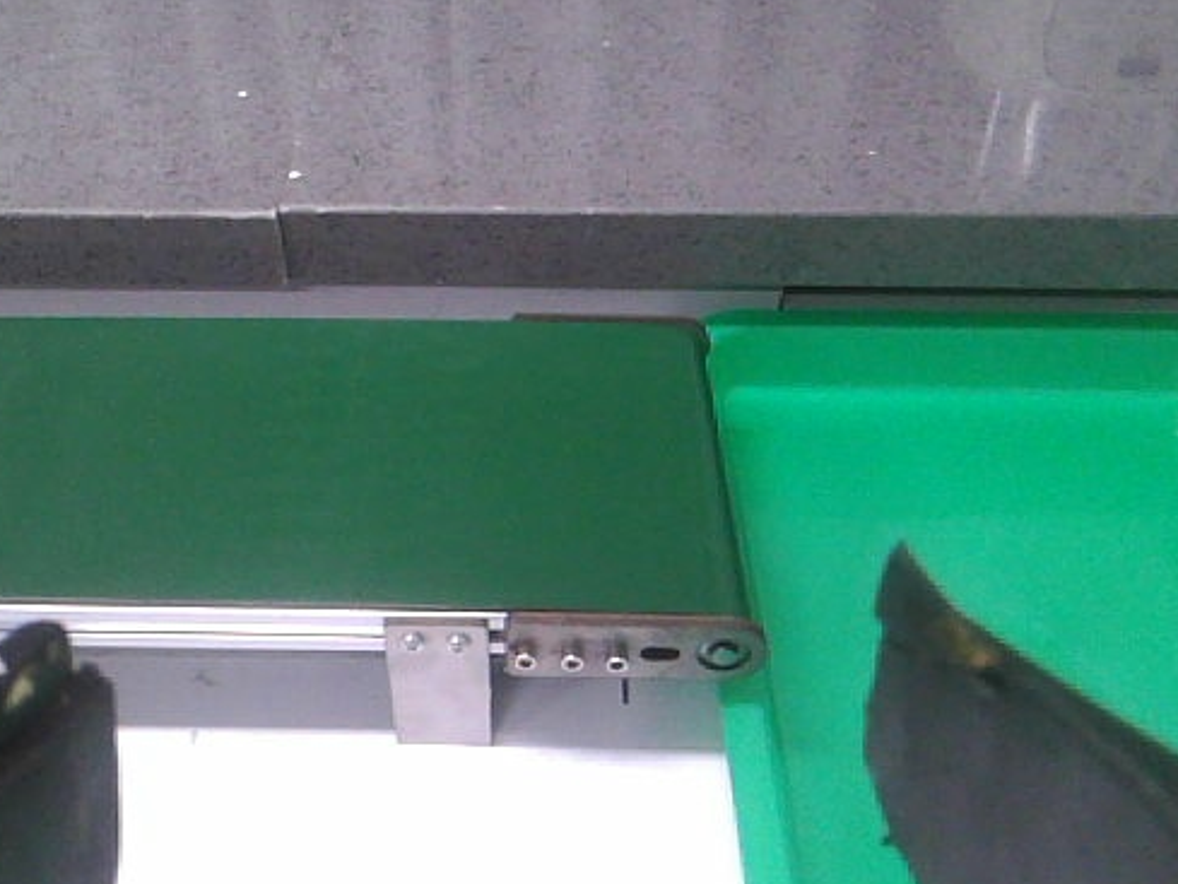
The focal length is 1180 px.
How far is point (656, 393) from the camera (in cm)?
45.2
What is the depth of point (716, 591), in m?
0.379
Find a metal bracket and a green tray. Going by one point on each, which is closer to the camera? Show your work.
Metal bracket: at (434, 658), depth ≈ 38.7 cm
Green tray: at (1039, 454), depth ≈ 52.0 cm
Compare the depths: 38.7 < 52.0
Answer: metal bracket
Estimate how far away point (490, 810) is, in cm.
40.0
